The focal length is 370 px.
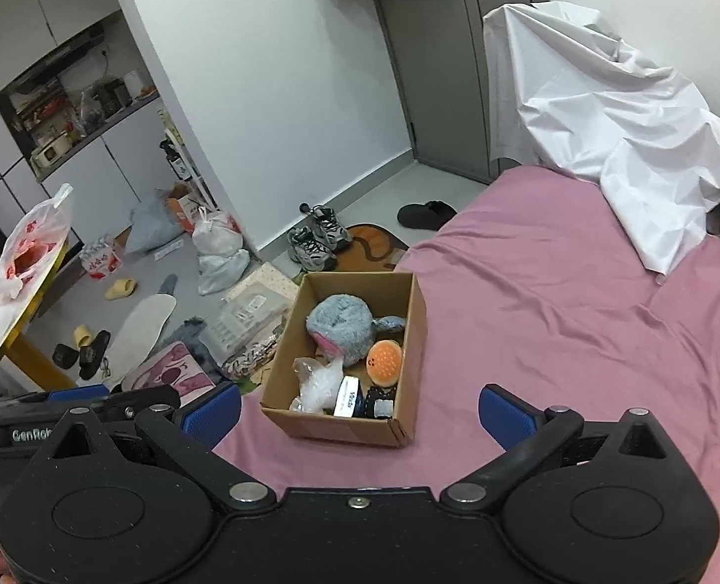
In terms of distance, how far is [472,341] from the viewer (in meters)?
0.46

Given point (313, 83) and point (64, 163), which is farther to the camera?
point (64, 163)

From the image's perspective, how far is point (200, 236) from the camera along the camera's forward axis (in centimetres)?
128.9

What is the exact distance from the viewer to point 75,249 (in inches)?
83.40

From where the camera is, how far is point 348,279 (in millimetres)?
475

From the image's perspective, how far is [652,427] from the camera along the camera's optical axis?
0.220ft

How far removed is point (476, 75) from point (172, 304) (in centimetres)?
150.2

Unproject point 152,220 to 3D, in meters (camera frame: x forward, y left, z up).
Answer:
(1.783, 1.137, 0.398)

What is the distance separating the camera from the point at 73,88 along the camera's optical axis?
1658 millimetres

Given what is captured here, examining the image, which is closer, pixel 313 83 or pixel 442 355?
pixel 442 355

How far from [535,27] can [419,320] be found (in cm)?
68.1

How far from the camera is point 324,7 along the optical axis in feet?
3.56

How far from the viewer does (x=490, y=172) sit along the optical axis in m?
1.41

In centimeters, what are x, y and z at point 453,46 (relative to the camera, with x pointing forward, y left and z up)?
(111.2, -34.1, 89.8)

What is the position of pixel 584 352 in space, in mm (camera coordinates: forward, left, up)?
(393, -276, -73)

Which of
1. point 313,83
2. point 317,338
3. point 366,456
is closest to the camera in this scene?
point 366,456

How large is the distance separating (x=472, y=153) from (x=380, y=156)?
1.359 ft

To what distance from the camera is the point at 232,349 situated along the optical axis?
108.5 cm

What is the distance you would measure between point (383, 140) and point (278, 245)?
66.4 cm

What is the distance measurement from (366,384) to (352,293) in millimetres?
120

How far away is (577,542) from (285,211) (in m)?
1.48

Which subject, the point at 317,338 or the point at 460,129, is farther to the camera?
the point at 460,129

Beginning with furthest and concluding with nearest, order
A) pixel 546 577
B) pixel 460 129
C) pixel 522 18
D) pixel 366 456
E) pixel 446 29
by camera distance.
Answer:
pixel 460 129
pixel 446 29
pixel 522 18
pixel 366 456
pixel 546 577
